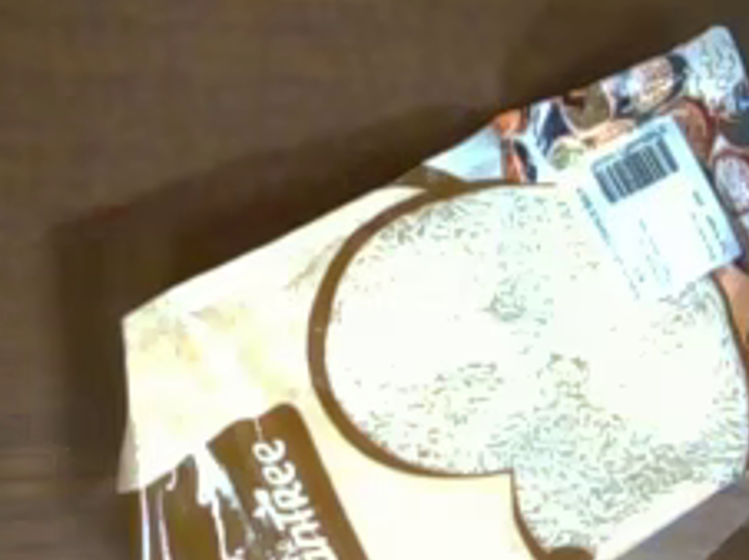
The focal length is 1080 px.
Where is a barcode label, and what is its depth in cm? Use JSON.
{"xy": [628, 173], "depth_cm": 33.2}
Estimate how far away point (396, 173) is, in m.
0.336
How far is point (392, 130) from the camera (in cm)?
33.5
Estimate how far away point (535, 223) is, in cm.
33.2
